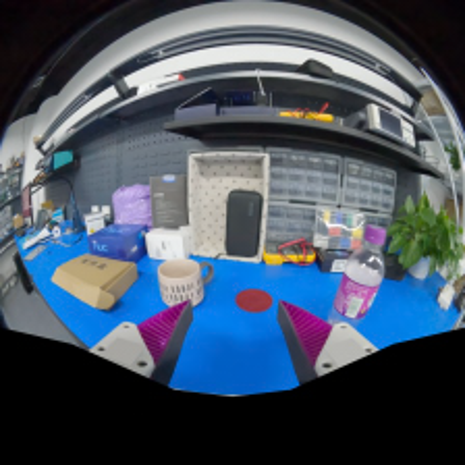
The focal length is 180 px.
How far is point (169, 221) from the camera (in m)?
0.64
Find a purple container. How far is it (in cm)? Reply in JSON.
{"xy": [131, 206], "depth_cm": 63.3}
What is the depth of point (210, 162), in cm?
59.4
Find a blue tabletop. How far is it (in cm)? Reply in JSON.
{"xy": [229, 353], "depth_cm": 26.0}
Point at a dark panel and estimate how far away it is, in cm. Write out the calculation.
Pixel: (229, 208)
Edge pixels: (244, 192), (244, 256)
Size in pixels = 256 - 192 = 64 px
Real size ≈ 20.8 cm
Distance = focal length * real size / size in pixels = 180 * 20.8 / 64 = 58.5 cm
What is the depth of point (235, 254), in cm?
60.4
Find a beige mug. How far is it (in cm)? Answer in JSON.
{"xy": [183, 281], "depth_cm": 33.9}
